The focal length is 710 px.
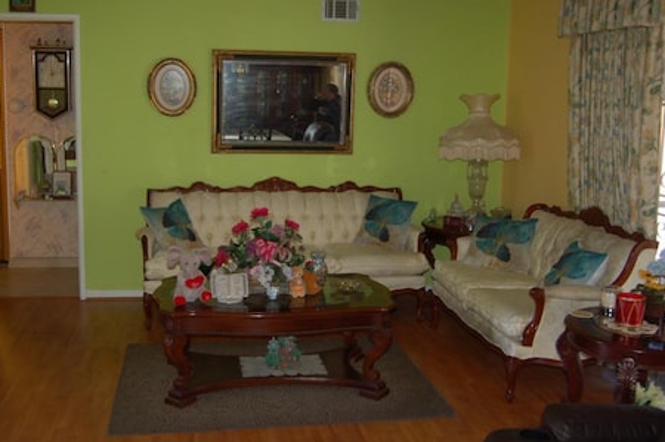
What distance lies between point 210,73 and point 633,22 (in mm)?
3078

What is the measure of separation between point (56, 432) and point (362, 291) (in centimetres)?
180

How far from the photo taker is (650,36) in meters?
4.27

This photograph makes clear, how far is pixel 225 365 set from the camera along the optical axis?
4.34 meters

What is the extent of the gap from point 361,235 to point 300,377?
6.05 ft

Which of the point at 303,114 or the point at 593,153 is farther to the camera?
the point at 303,114

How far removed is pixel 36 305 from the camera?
18.4 ft

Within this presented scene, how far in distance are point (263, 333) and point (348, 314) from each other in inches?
18.6

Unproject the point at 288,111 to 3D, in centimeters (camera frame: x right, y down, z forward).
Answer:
(-36, -90, 581)

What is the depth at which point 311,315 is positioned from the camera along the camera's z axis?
382 centimetres

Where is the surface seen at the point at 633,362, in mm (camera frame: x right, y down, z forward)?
(1355, 638, 3326)

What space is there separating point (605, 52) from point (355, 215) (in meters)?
2.20

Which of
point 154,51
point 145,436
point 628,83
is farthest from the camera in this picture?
point 154,51

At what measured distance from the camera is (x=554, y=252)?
480 cm

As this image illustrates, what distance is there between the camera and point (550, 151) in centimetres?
550

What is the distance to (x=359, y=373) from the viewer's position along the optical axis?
168 inches

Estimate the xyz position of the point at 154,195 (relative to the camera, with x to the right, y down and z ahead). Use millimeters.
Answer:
(-1409, -198, 5552)

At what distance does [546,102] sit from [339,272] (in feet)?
6.84

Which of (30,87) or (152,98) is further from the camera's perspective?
(30,87)

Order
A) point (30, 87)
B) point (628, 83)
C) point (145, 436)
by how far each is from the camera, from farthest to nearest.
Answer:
point (30, 87) > point (628, 83) > point (145, 436)

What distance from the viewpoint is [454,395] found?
13.6 feet

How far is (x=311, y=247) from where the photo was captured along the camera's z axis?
564cm
